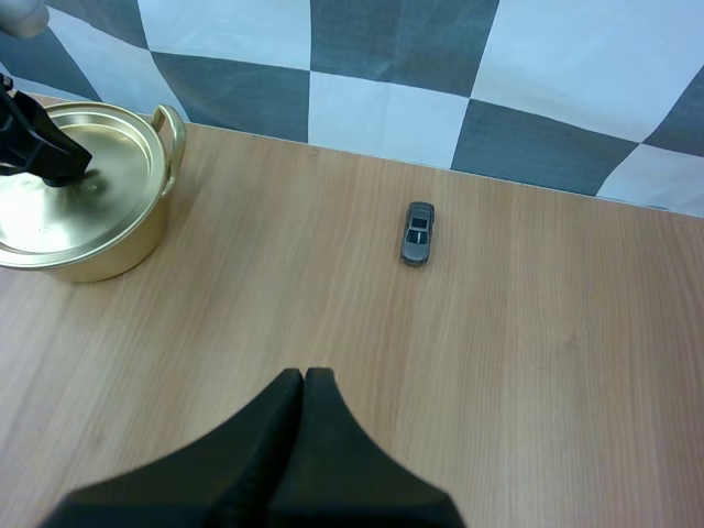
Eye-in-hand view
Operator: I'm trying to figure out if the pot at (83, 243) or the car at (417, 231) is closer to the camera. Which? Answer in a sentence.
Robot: The pot is in front.
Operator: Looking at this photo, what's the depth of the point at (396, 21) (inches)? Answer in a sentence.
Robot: The point at (396, 21) sits about 14.2 in away.
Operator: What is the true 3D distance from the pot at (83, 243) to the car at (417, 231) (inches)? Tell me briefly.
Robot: Estimated: 11.0 in.
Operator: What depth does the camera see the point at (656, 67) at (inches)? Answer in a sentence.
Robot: I'd say 12.9 in.
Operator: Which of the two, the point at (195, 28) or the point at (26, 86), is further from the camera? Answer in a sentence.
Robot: I'd go with the point at (26, 86).
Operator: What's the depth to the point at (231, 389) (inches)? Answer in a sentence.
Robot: I'd estimate 13.8 in.
